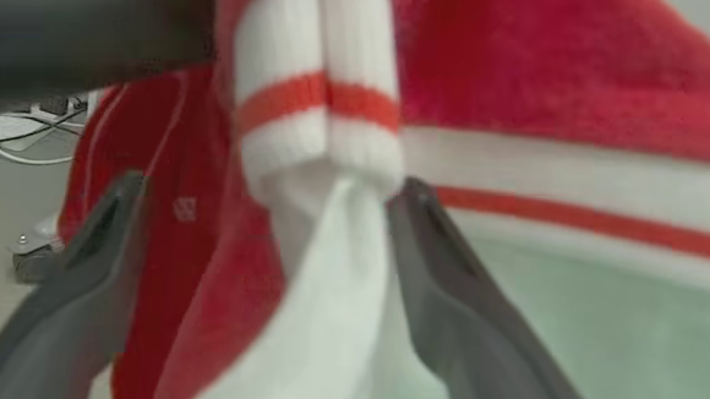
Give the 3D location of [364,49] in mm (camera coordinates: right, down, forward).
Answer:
(1, -20, 79)

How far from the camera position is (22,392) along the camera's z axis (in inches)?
2.44

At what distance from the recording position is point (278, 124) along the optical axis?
7.9 centimetres

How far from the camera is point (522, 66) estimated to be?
10.4cm

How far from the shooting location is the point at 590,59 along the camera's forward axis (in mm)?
99

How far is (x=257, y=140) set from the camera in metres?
0.080

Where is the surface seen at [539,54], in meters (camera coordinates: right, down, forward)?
(0.030, -0.024, 0.102)

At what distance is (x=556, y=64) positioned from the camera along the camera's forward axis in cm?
10.1

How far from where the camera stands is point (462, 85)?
10.8 centimetres

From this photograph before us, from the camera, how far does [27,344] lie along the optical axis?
6.7cm

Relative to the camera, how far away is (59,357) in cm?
6.8
